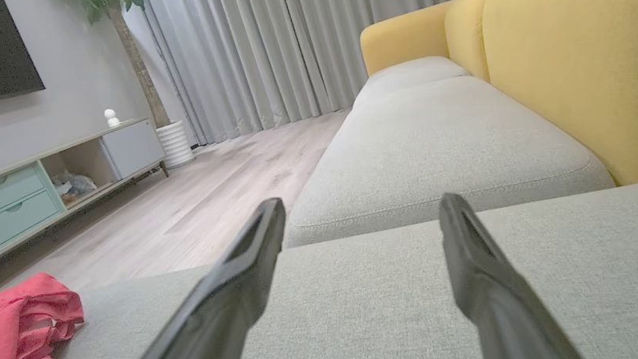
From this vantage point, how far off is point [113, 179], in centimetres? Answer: I'd estimate 270.4cm.
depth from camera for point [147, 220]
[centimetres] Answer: Depth: 220.3cm.
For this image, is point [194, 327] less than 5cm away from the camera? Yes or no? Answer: No.
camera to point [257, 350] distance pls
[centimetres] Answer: It's roughly 32.8cm from the lens.
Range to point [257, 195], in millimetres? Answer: 2034mm, roughly.
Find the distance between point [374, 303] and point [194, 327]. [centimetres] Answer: Around 28.7cm.
